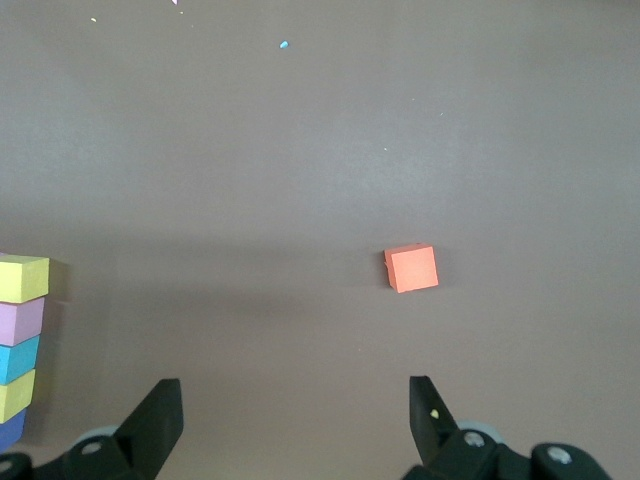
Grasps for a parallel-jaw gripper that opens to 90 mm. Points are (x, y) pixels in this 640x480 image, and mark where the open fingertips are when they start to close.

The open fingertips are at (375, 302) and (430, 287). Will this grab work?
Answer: No

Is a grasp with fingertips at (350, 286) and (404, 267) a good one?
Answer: No

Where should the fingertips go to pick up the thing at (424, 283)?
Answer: [[382, 271], [436, 260]]

